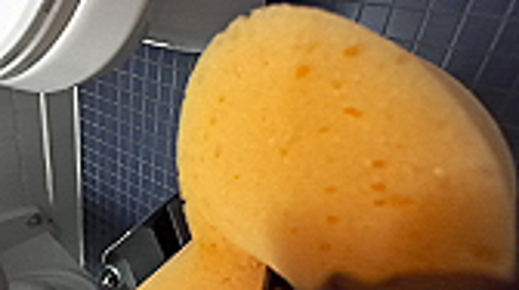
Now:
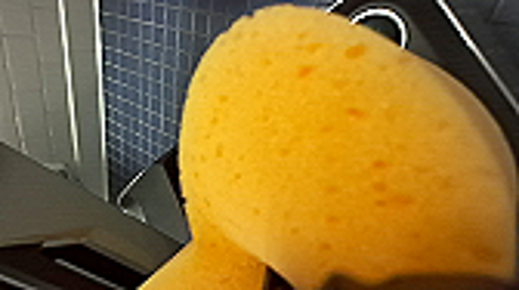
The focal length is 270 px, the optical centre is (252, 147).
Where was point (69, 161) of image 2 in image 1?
[44, 204]
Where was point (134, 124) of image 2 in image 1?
[112, 166]
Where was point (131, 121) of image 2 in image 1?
[107, 161]
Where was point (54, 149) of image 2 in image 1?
[27, 193]
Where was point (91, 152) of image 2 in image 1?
[65, 193]
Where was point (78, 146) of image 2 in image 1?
[53, 188]
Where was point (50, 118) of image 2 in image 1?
[24, 163]
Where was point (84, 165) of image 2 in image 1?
[58, 205]
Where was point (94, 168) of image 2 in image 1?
[69, 207]
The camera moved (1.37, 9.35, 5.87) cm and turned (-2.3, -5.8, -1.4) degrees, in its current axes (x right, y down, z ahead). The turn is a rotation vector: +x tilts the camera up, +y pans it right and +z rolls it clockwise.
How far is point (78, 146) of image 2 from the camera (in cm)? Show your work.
Same point in image 1: (53, 188)
Lens distortion: small
Without the rotation = (53, 188) rotated by (2.3, 5.8, 1.4) degrees = (92, 170)
Disparity in y = 170 − 146 = 24 px
Pixels from centre = 170 − 147 = 23 px
Depth = (focal length × move down − pixels from centre × move ahead) / disparity = (270 × 9.35 − 23 × 5.87) / 24 = (2524.5 − 135.01) / 24 = 2389.49 / 24 = 99.6 cm
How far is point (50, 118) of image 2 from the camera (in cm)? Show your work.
Same point in image 1: (24, 163)
Lens distortion: small
Without the rotation = (24, 163) rotated by (2.3, 5.8, 1.4) degrees = (67, 147)
Disparity in y = 147 − 118 = 29 px
Pixels from centre = 147 − 147 = 0 px
Depth = (focal length × move down − pixels from centre × move ahead) / disparity = (270 × 9.35 − 0 × 5.87) / 29 = (2524.5 − 0) / 29 = 2524.5 / 29 = 87.1 cm
